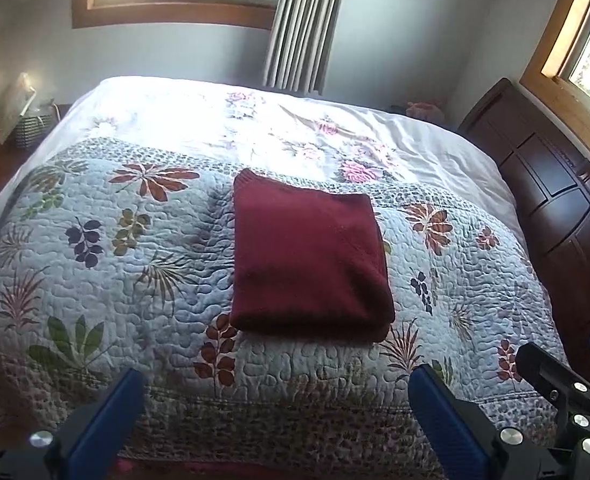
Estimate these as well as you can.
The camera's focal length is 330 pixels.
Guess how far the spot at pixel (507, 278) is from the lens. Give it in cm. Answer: 65.7
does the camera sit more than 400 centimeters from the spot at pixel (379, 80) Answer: no
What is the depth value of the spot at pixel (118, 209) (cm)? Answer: 50.2
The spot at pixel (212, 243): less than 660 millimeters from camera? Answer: yes
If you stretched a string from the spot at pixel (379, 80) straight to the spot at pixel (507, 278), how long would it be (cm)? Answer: 170.4
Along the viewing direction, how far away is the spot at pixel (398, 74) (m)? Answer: 1.910
